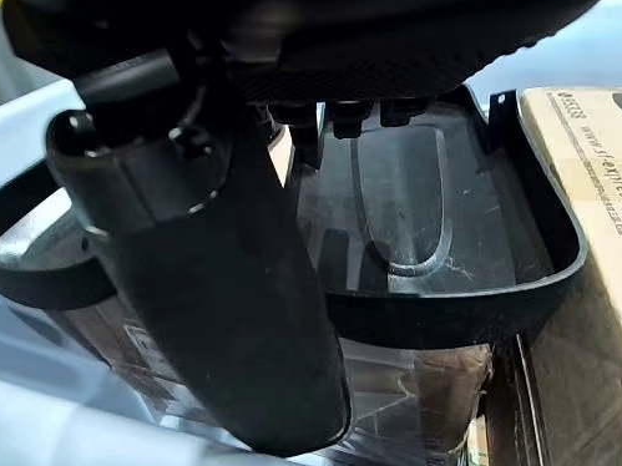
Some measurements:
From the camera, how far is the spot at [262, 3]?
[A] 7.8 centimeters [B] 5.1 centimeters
B

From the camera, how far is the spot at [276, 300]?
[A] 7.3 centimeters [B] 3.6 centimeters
A

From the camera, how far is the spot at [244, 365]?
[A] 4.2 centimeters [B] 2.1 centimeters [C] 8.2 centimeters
C

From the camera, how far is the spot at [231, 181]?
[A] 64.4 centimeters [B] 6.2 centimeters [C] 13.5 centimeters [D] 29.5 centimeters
B

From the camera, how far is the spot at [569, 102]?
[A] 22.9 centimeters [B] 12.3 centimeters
A

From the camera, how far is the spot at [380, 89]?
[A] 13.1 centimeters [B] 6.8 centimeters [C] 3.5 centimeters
B

